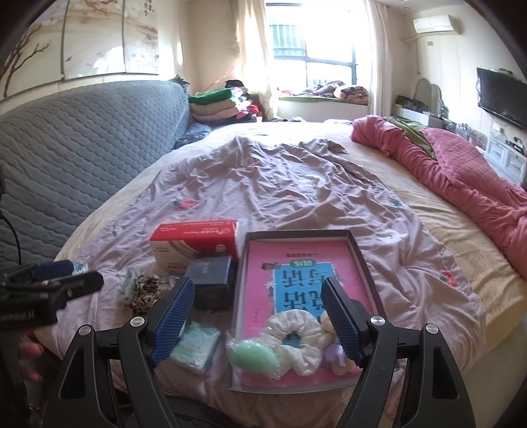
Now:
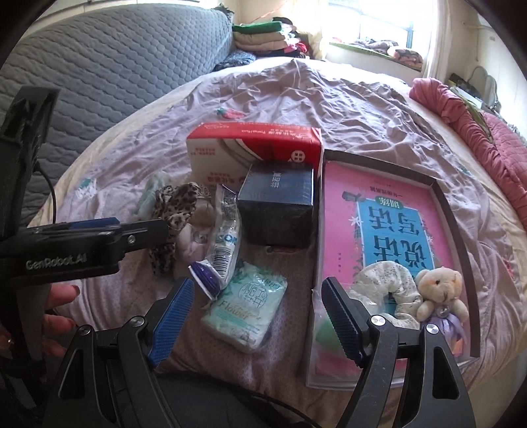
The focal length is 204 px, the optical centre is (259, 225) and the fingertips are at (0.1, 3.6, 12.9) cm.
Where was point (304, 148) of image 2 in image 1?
[224, 242]
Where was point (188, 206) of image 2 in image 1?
[154, 291]
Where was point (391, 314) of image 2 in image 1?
[296, 345]
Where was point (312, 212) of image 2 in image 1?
[228, 287]
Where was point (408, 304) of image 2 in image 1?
[308, 337]
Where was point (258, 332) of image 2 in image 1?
[200, 360]
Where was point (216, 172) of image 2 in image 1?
[172, 262]
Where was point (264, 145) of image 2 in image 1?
[198, 242]
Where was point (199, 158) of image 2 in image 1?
[159, 254]
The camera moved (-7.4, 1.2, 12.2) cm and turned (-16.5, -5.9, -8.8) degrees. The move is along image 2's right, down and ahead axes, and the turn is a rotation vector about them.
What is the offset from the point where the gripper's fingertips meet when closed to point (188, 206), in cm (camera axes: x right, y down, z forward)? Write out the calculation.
Same point in image 1: (154, 291)
Lens distortion: too large to triangulate
Depth by eye: about 17.9 cm
Right of the camera: about -6.5 cm
Down from the camera: about -1.7 cm
Offset = (right, down, depth) - fingertips = (-6.5, -1.7, 17.9) - (0.1, 3.6, 12.9) = (-6.6, -5.3, 5.0) cm
Between the fingers? no
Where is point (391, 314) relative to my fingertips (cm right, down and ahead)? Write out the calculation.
Same point in image 1: (296, 345)
Lens distortion: too large to triangulate
Depth by eye: about 15.8 cm
Right of the camera: about 13.2 cm
Down from the camera: about 8.9 cm
Offset = (right, down, depth) - fingertips = (13.2, 8.9, 15.8) - (0.1, 3.6, 12.9) = (13.1, 5.3, 2.9) cm
Between the fingers? no
